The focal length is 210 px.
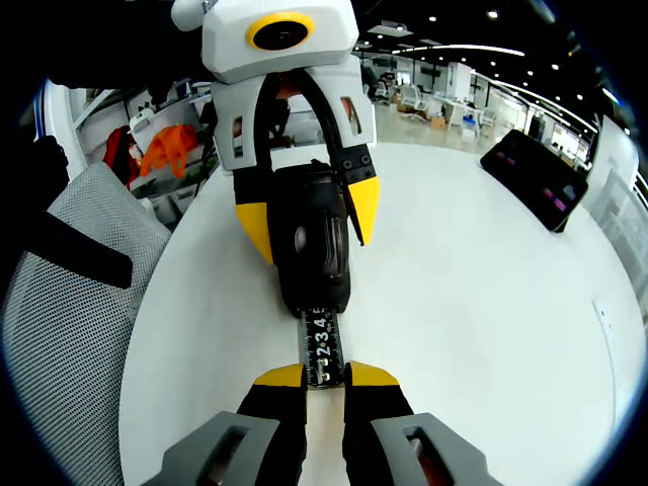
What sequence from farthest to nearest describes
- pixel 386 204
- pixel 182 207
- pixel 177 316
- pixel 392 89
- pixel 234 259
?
pixel 392 89 → pixel 182 207 → pixel 386 204 → pixel 234 259 → pixel 177 316

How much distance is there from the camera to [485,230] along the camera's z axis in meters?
0.209

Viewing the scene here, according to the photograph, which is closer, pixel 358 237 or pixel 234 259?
pixel 358 237

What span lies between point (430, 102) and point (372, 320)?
4689mm

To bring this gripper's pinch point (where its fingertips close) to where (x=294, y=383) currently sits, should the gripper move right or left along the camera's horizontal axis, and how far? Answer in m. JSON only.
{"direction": "left", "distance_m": 0.018}

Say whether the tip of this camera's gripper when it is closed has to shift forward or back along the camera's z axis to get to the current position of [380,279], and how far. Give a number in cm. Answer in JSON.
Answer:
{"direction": "forward", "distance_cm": 4.9}

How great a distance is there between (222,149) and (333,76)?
0.081 m

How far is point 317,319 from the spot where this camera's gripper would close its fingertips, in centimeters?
2.7

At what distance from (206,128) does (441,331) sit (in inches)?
48.99

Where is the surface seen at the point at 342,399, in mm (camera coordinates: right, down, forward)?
(10, 88, 113)

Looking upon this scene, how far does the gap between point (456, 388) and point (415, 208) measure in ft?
0.656

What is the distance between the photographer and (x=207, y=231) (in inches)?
9.33

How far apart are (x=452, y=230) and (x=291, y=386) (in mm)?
222

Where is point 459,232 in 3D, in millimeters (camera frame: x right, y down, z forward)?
(150, -30, 209)

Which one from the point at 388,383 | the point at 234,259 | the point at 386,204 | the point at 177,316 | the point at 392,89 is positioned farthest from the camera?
the point at 392,89

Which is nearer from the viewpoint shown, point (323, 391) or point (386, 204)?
point (323, 391)

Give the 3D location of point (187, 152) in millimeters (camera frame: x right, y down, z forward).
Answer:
(-674, -516, 790)

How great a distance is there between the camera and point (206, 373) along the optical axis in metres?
0.124

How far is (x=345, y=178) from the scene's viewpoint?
0.129 meters

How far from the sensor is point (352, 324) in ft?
0.491

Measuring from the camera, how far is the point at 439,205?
0.243m

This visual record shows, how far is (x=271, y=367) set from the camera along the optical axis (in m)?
0.130

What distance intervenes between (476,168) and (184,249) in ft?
1.720

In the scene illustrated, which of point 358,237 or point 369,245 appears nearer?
point 358,237

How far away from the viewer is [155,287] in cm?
18.0

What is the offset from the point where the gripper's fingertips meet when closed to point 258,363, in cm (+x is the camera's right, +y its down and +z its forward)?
(-5.1, 1.2, 0.6)

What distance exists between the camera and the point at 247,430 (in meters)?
0.047
